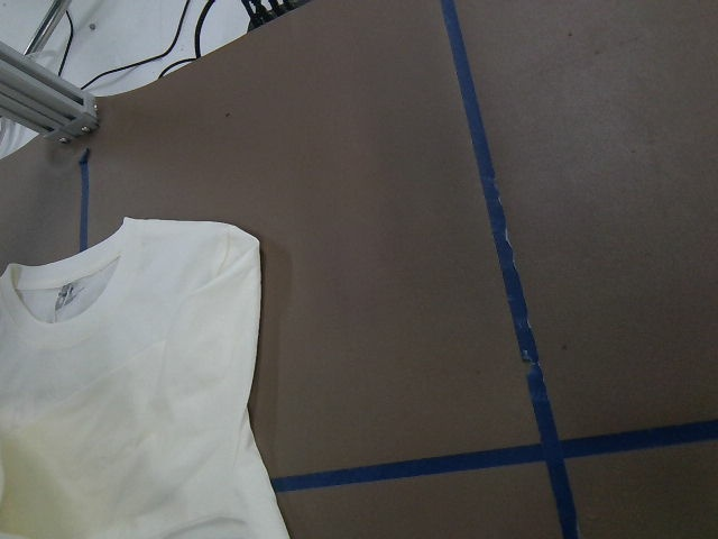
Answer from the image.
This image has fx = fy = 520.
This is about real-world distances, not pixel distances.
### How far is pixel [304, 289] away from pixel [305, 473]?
Approx. 0.133 m.

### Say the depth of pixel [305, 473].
Approx. 0.365 m.

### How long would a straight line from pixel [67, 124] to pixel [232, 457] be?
Approx. 0.386 m.

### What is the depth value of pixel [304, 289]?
Approx. 0.402 m.

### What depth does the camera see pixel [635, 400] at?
Approx. 0.292 m.

